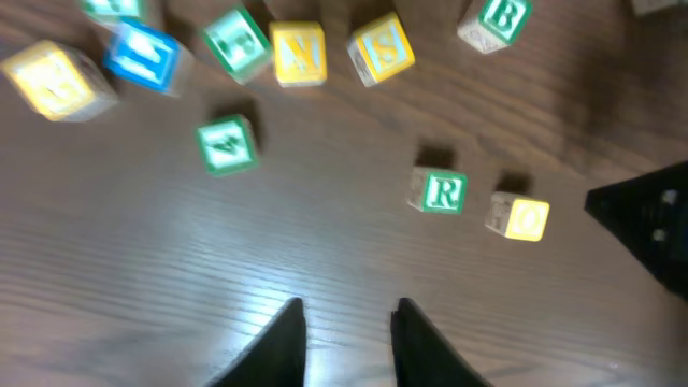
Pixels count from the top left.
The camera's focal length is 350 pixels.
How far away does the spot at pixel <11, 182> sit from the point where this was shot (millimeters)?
226 mm.

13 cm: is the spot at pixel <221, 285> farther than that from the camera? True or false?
True.

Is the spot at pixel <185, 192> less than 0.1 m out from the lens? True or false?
False.

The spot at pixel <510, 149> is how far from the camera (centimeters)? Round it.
28 cm.

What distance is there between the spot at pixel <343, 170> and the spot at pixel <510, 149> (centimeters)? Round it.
14 cm.

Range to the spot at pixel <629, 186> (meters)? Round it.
0.21 m.

